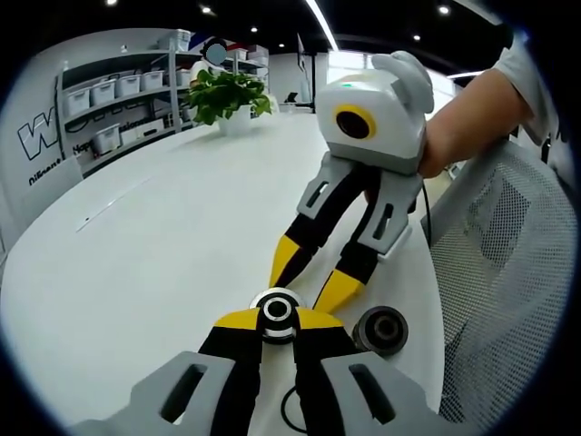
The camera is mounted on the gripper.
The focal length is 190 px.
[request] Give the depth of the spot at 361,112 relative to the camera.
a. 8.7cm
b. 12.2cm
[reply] a. 8.7cm
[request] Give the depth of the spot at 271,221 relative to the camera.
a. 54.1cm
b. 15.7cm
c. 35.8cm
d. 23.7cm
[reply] d. 23.7cm
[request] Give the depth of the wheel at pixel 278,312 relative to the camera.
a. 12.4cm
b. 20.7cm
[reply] a. 12.4cm
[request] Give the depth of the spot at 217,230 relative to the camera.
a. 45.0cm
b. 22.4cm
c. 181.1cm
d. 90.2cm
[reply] b. 22.4cm
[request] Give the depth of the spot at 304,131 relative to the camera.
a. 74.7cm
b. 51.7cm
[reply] a. 74.7cm
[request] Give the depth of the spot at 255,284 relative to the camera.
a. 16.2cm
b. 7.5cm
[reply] a. 16.2cm
